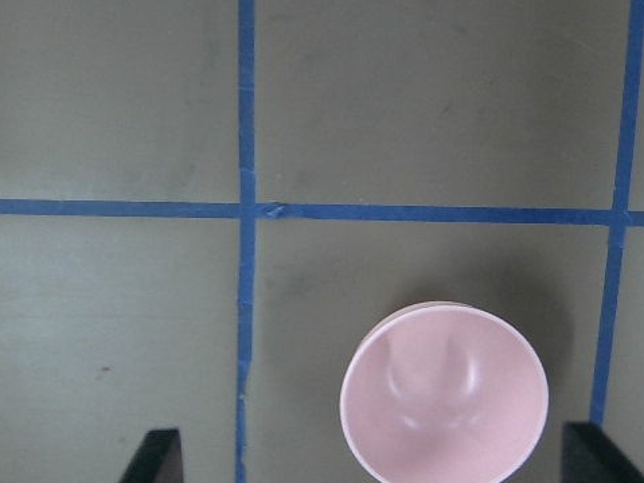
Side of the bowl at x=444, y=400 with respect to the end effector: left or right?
Right, I think.
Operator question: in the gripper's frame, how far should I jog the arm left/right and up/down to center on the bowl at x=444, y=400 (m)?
Shift 0.065m to the right and 0.086m down.
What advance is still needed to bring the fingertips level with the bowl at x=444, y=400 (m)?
Roughly 0.237m.
